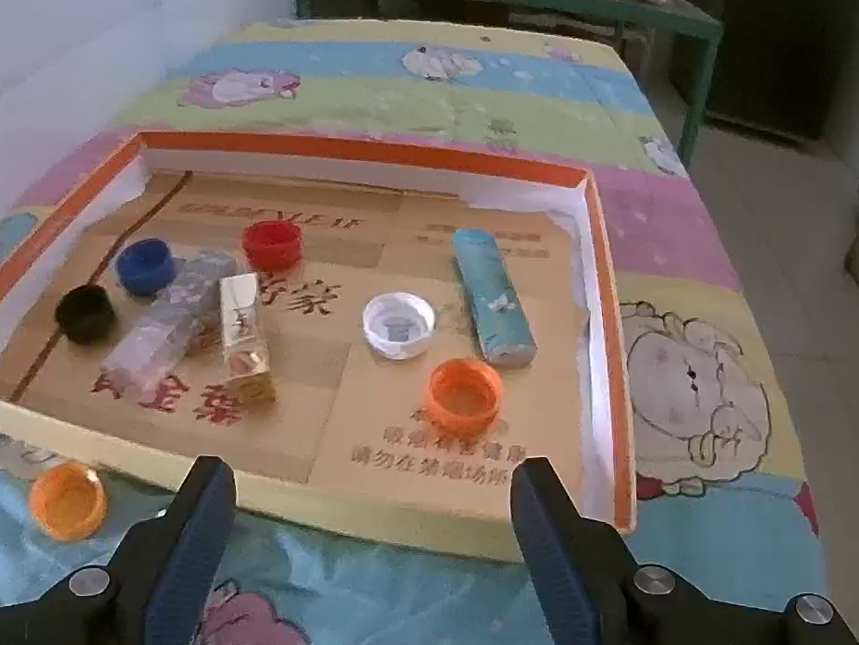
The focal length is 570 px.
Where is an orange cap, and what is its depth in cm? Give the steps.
Location: (461, 394)
Endpoints: (451, 440), (475, 358)
Size in the image = sqrt((475 - 451)**2 + (440 - 358)**2) = 85 px
Real size ~ 3.5 cm
Depth = focal length * real size / size in the image = 570 * 3.5 / 85 = 23.5 cm
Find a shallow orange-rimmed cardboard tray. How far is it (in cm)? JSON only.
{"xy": [609, 353], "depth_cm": 22.1}
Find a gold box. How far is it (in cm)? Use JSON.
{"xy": [247, 341], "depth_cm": 22.9}
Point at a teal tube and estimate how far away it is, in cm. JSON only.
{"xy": [491, 290], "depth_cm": 25.8}
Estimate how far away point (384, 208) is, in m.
0.331
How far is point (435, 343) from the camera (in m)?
0.251
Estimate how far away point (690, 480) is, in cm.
19.9
